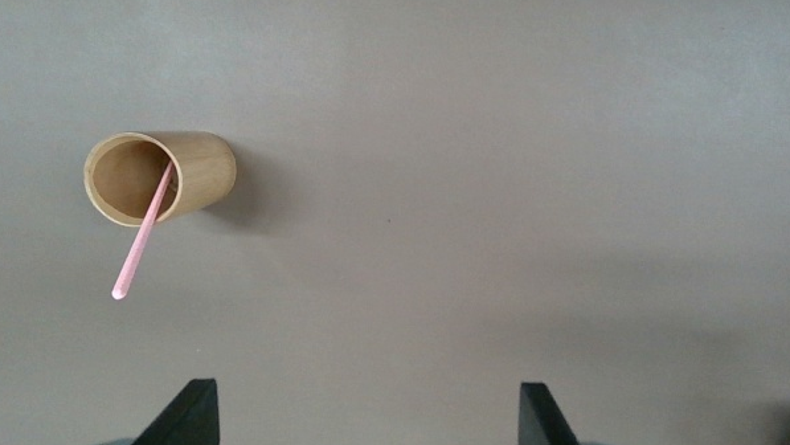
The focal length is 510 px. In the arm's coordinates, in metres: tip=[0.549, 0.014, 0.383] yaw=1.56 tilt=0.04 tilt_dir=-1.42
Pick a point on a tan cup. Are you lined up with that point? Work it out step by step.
Tan cup: at (127, 164)
Spot straight below the gripper: (409, 219)
Gap right in the image ≈ -0.259 m
Gap up in the image ≈ 0.064 m
Image right, in the arm's axes = (cos(yaw), sin(yaw)) = (cos(1.56), sin(1.56)) = (0.011, 1.000)
Image up, in the arm's axes = (-sin(yaw), cos(yaw)) = (-1.000, 0.011)
Move = gap right × image right + gap up × image up = -0.259 × (0.011, 1.000) + 0.064 × (-1.000, 0.011) = (-0.067, -0.258) m
Goal = tip + move = (0.549, 0.014) + (-0.067, -0.258) = (0.482, -0.244) m
Distance to move = √((-0.067)² + (-0.258)²) = 0.267 m
Lined up (within 0.02 m)? 0.267 ≥ 0.02, so no
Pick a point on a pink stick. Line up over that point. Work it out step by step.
Pink stick: at (127, 274)
Spot straight below the gripper: (409, 219)
Gap right in the image ≈ -0.197 m
Gap up in the image ≈ -0.011 m
Image right, in the arm's axes = (cos(yaw), sin(yaw)) = (cos(1.56), sin(1.56)) = (0.011, 1.000)
Image up, in the arm's axes = (-sin(yaw), cos(yaw)) = (-1.000, 0.011)
Move = gap right × image right + gap up × image up = -0.197 × (0.011, 1.000) + (-0.011) × (-1.000, 0.011) = (0.009, -0.197) m
Goal = tip + move = (0.549, 0.014) + (0.009, -0.197) = (0.558, -0.183) m
Distance to move = √(0.009² + (-0.197)²) = 0.197 m
Lined up before moving (within 0.02 m)? 0.197 ≥ 0.02, so no
